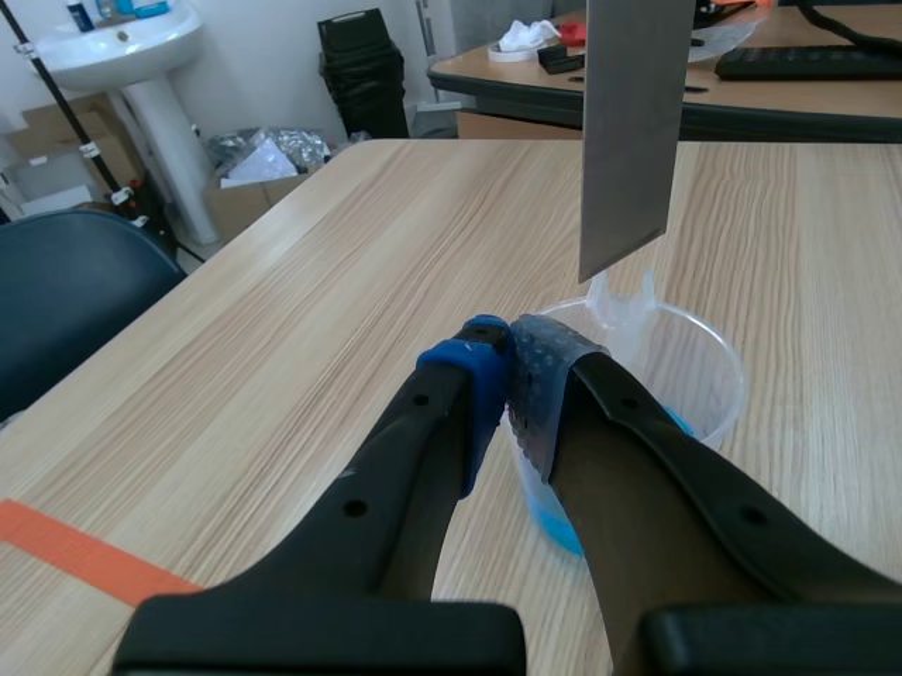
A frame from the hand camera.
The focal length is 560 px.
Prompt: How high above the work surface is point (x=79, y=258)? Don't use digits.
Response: Four centimetres

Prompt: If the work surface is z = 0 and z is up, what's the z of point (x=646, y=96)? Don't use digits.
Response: Eighteen centimetres

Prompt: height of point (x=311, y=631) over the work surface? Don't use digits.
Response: Nineteen centimetres

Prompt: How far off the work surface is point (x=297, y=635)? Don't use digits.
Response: Nineteen centimetres

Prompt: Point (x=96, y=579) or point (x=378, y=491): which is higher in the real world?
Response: Point (x=378, y=491)

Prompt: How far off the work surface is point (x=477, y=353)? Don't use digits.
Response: Seventeen centimetres

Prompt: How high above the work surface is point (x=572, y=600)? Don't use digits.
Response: Zero centimetres

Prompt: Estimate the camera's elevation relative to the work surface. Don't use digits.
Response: Twenty-four centimetres

